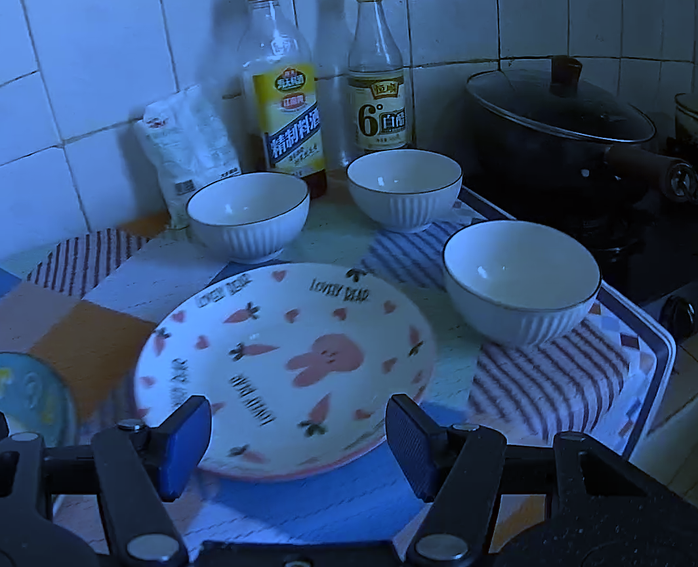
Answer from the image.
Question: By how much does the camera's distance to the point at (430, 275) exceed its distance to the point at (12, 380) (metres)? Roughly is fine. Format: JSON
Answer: {"answer_m": 0.13}

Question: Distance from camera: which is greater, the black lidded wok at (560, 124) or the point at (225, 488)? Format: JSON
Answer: {"answer": "black lidded wok at (560, 124)"}

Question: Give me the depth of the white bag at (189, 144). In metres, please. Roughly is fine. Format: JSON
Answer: {"answer_m": 0.51}

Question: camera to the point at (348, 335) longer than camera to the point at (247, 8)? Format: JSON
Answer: {"answer": false}

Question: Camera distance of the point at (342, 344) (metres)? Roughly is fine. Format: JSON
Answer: {"answer_m": 0.35}

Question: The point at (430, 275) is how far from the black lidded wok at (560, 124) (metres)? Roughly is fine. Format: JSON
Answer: {"answer_m": 0.23}

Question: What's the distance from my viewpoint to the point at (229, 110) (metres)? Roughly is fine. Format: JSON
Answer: {"answer_m": 0.54}

